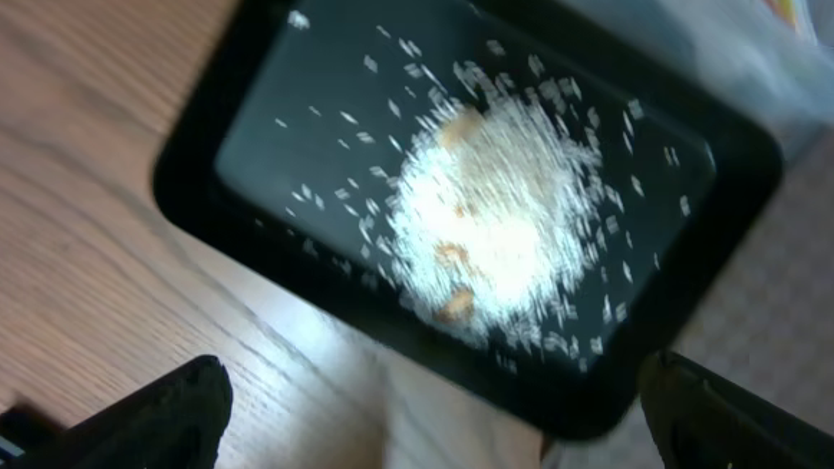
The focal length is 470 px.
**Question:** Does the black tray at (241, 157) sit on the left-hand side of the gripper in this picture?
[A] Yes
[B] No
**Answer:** A

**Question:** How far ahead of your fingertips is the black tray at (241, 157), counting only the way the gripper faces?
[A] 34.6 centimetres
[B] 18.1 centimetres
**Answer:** B

